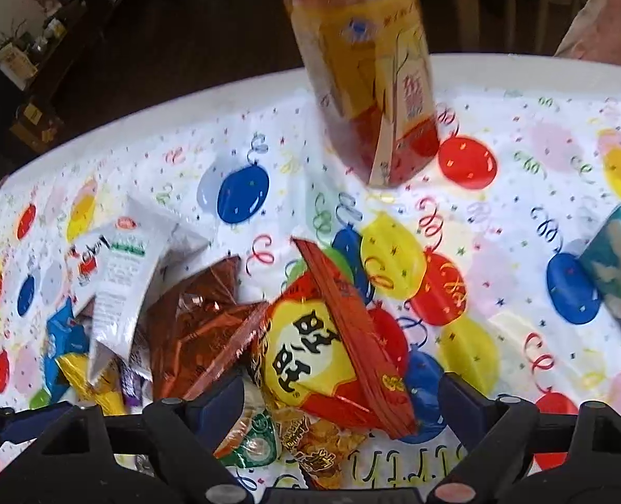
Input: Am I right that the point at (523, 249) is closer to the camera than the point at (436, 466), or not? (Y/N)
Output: N
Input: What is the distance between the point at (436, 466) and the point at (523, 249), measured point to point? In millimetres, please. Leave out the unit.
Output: 140
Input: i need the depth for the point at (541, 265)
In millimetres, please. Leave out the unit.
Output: 208
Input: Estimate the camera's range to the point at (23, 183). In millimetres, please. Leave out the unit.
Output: 447
